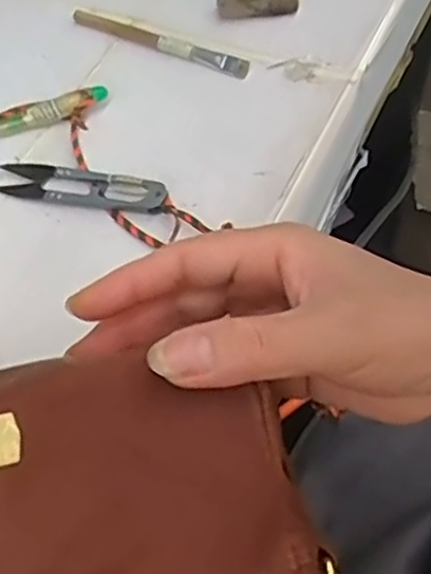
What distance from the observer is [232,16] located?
457mm

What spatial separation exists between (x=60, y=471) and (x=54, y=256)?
0.597ft

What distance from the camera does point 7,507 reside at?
227 millimetres

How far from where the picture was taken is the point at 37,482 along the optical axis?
0.230 m

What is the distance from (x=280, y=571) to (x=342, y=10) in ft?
1.162

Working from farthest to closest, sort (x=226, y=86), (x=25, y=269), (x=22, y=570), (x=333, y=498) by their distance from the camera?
(x=333, y=498)
(x=226, y=86)
(x=25, y=269)
(x=22, y=570)

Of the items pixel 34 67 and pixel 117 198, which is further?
pixel 34 67

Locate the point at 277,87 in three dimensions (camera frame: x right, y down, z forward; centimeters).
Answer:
(3.7, -11.9, 41.9)

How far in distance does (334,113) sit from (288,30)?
0.083m

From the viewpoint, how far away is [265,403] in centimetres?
24.5

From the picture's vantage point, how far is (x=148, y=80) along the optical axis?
0.445m

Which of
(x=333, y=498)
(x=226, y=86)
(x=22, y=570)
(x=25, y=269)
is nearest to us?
(x=22, y=570)

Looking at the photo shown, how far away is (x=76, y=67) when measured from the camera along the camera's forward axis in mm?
460

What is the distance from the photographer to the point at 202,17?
1.530 feet

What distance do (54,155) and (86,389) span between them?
0.721 ft

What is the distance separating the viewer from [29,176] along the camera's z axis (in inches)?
16.29

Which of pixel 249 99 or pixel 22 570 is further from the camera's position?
pixel 249 99

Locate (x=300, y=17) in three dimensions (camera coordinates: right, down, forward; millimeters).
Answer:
(55, -176, 455)

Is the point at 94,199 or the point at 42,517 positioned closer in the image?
the point at 42,517

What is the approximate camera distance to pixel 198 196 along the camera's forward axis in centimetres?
39.4

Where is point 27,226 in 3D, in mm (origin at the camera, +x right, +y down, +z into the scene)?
(-103, -34, 403)

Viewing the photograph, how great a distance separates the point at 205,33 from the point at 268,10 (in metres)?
0.044

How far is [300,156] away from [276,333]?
0.612ft
